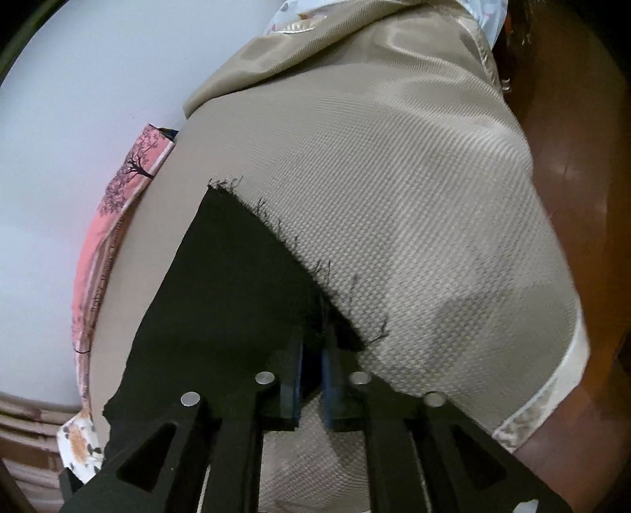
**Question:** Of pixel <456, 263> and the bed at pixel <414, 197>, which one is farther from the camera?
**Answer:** The more distant is the bed at pixel <414, 197>.

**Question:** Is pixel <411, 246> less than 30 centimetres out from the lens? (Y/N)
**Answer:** Y.

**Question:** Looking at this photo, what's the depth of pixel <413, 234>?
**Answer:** Maybe 12.0 centimetres.

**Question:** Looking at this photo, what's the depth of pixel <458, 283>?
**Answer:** It's 10.2 centimetres away.

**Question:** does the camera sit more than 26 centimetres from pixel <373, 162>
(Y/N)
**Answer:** N.

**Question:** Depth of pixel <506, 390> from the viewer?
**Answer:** Its depth is about 7.5 centimetres.

